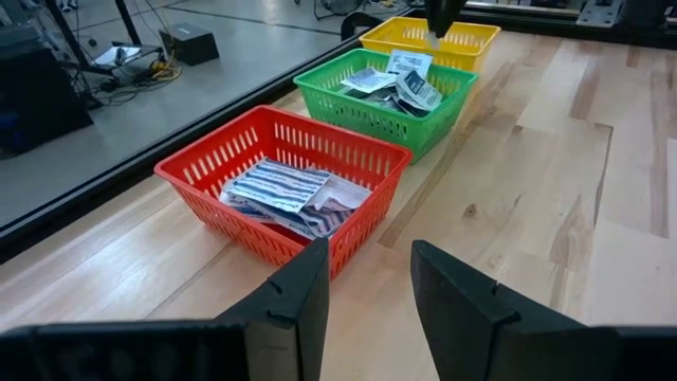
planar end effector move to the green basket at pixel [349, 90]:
Left: 3 millimeters, up: 36 millimeters.
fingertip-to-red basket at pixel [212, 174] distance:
207 millimeters.
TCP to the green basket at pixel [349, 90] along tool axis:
255 millimeters.
